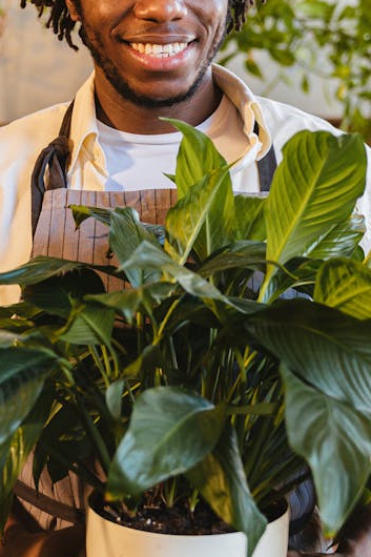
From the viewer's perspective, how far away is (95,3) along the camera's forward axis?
130 cm

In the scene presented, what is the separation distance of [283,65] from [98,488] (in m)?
1.62

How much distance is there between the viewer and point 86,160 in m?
1.35

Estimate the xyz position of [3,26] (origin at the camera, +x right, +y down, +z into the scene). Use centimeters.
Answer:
(-44, -60, 261)

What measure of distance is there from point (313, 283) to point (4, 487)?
0.33 metres

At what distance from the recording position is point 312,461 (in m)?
0.79

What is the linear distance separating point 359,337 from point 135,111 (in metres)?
0.60

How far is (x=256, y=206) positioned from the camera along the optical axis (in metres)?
1.03

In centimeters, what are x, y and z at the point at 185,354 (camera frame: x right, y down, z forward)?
(0, 7, 101)

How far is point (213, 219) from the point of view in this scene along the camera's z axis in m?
1.00

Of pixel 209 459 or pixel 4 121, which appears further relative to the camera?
pixel 4 121

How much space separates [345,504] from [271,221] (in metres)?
0.27

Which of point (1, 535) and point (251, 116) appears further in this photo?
point (251, 116)

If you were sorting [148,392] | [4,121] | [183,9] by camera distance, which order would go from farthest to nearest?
[4,121], [183,9], [148,392]

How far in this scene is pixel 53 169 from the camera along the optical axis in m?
1.33

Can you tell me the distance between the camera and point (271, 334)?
0.86 m

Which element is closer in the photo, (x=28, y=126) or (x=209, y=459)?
(x=209, y=459)

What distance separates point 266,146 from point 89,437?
49 centimetres

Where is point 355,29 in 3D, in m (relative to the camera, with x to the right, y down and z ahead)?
(0.38, -0.56, 2.47)

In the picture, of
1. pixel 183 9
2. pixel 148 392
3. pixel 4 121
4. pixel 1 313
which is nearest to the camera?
pixel 148 392

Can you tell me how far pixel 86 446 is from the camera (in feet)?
3.42

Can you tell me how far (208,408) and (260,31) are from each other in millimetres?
1866

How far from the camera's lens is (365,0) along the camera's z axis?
2290 millimetres
